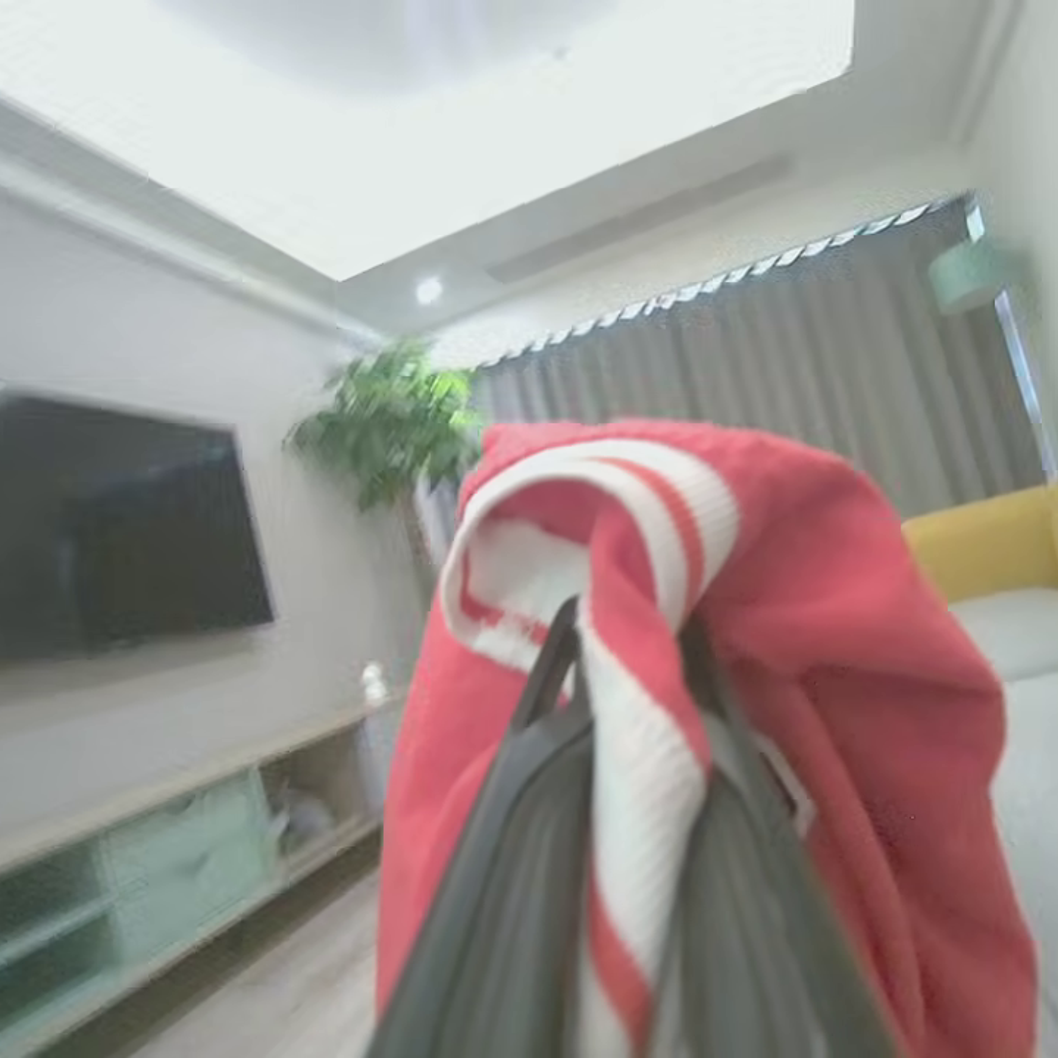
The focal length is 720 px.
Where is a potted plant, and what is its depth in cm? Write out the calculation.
Pixel: (393, 435)
Opposite edges: (358, 506), (466, 402)
Apparent span = √((466 − 358)² + (506 − 402)²) = 150 px
True span ≈ 68.3 cm
Distance = focal length × true span / apparent span = 720 × 68.3 / 150 = 327.8 cm
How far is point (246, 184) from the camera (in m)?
2.58
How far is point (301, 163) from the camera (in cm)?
256.0
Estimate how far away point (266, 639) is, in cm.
254.0
